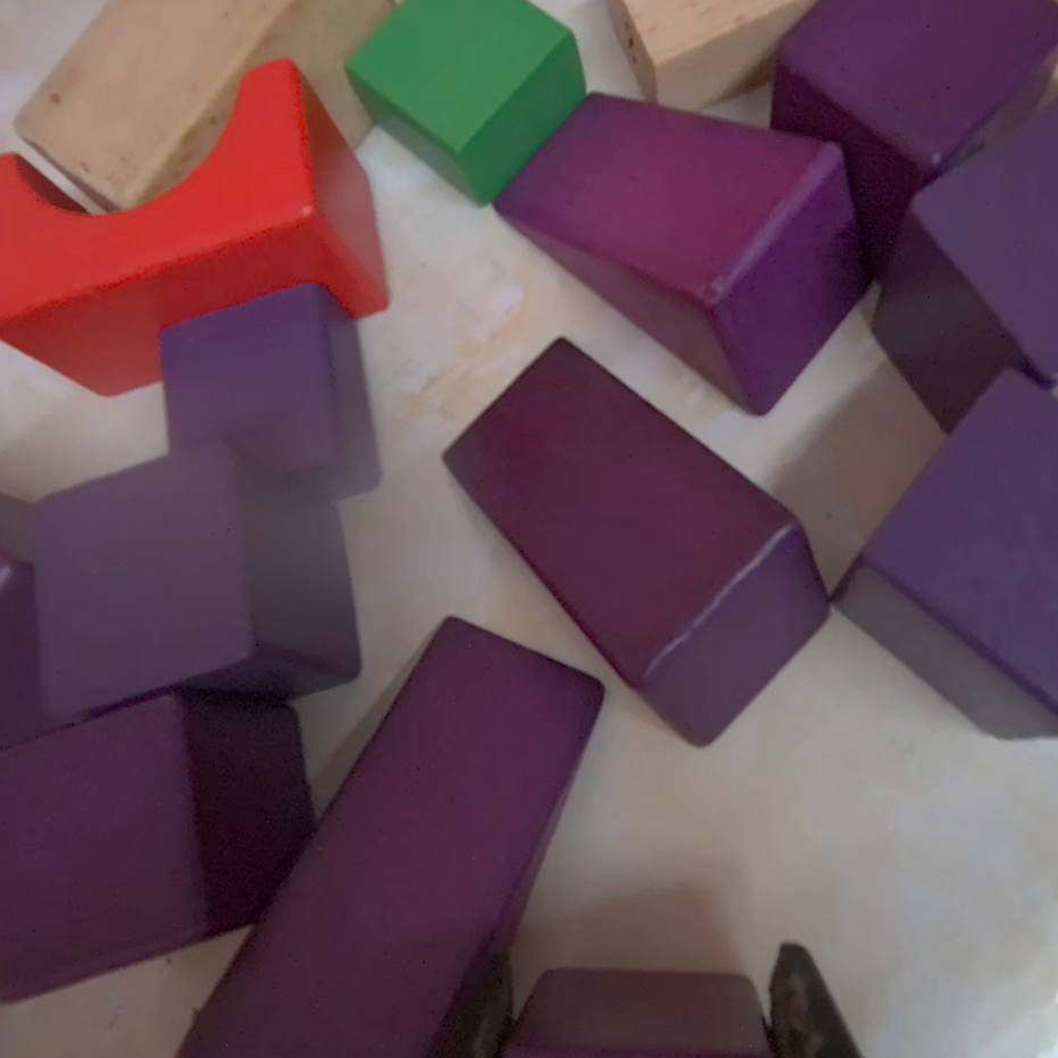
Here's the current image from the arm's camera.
the purple brick near x=665, y=550 longest dimension: 60 mm
estimated width of the purple brick near x=665, y=550: 28 mm
the purple brick near x=665, y=550 distance from viewpoint: 102 mm
